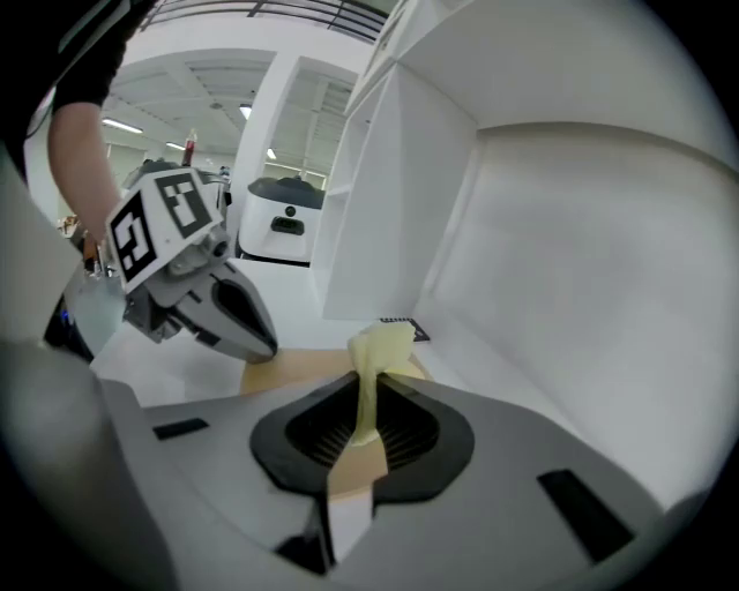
Please tell me the depth of the point at (237, 335) as seen from the camera. Report lengths in cm. Tell me briefly.

13.3cm from the camera.

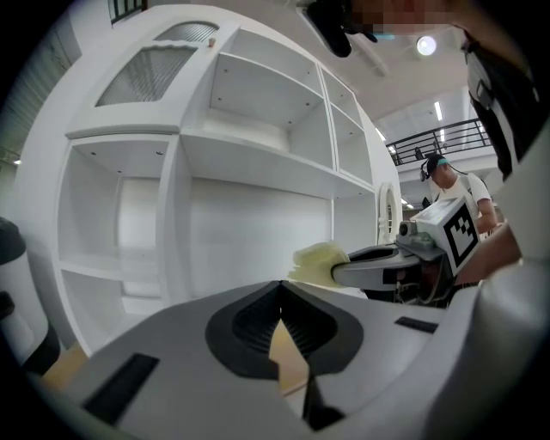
Please tell me the depth of the point at (345, 231) as seen from the camera. Report lengths in cm. Tell me briefly.

64.0cm from the camera.

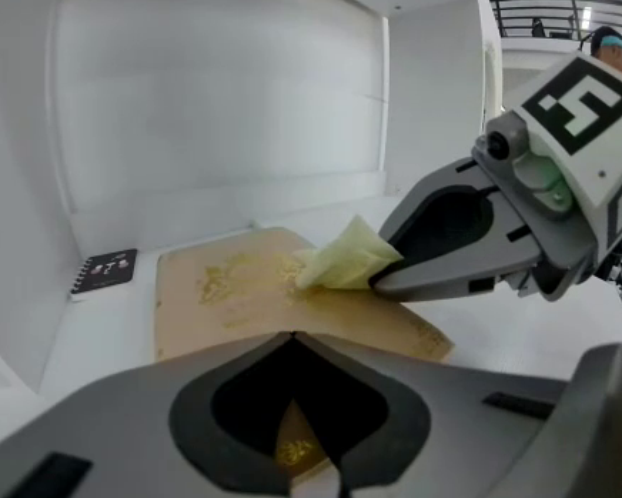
Please tell me the depth of the point at (220, 90) as seen from the camera. Report lengths in cm. Tell me briefly.

28.1cm from the camera.

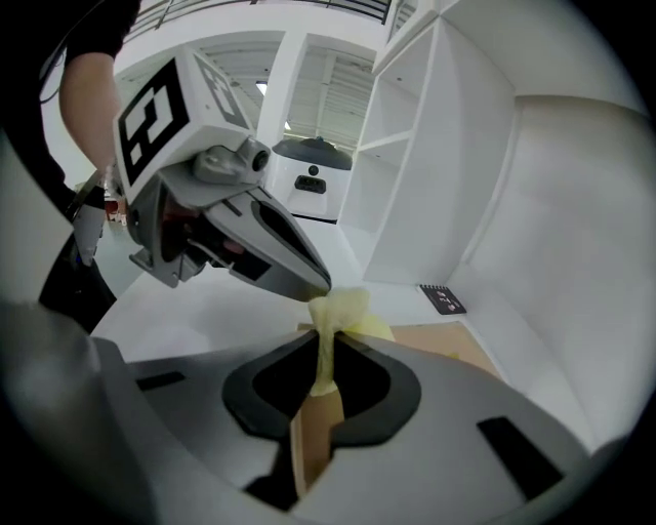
Please tell me the depth of the point at (444, 195) as seen from the camera. Report lengths in cm. Tell me briefly.

20.8cm from the camera.

